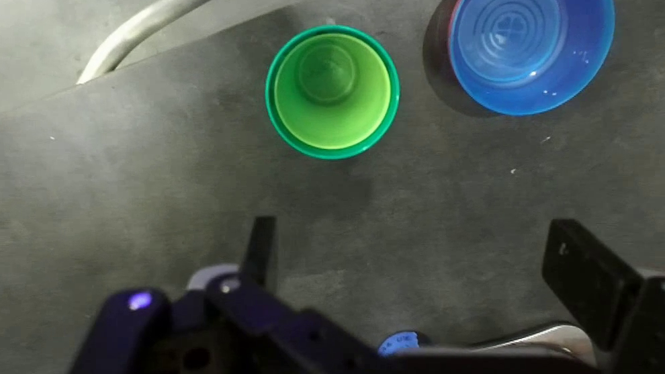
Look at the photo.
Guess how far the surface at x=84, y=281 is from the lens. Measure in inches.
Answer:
Around 19.0 inches.
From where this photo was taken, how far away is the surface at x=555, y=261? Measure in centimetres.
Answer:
Roughly 15.6 centimetres.
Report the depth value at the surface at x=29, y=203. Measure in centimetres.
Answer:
About 45.2 centimetres from the camera.
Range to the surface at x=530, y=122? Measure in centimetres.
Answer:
I'd estimate 44.1 centimetres.
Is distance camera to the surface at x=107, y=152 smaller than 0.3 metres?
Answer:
no
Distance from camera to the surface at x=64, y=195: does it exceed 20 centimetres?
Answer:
yes
